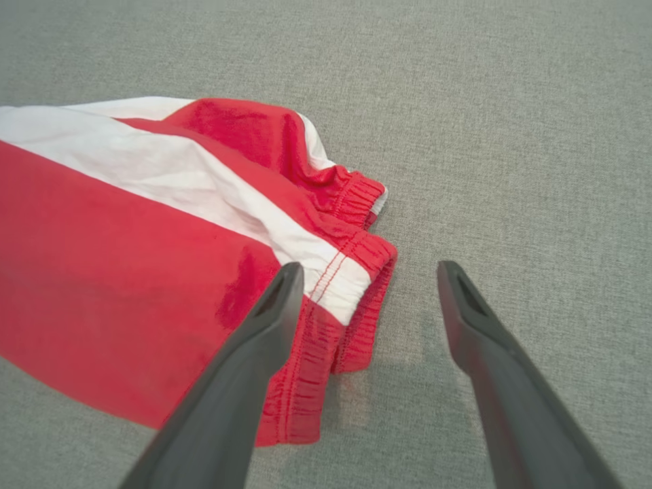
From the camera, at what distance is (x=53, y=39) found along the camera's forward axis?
0.284 metres

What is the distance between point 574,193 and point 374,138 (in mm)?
124

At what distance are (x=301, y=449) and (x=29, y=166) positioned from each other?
206mm

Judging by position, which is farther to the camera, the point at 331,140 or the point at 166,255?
the point at 331,140

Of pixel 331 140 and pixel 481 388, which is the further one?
pixel 331 140

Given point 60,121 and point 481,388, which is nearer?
point 481,388

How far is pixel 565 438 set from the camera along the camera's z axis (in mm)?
53

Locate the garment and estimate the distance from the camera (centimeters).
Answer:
(91, 258), 16.4 centimeters

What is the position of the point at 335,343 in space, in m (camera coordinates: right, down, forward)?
(0.004, 0.039, 0.133)

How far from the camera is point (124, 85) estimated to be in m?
0.252

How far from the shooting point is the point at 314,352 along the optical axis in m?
0.133

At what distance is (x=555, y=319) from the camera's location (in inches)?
6.50

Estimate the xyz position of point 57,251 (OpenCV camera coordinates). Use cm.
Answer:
(-12.9, 0.3, 16.9)

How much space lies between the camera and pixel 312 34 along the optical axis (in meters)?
0.248

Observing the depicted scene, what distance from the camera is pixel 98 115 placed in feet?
0.628

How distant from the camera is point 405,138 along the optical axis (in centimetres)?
20.7

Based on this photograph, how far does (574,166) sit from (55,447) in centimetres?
34.1

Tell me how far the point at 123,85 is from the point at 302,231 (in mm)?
211
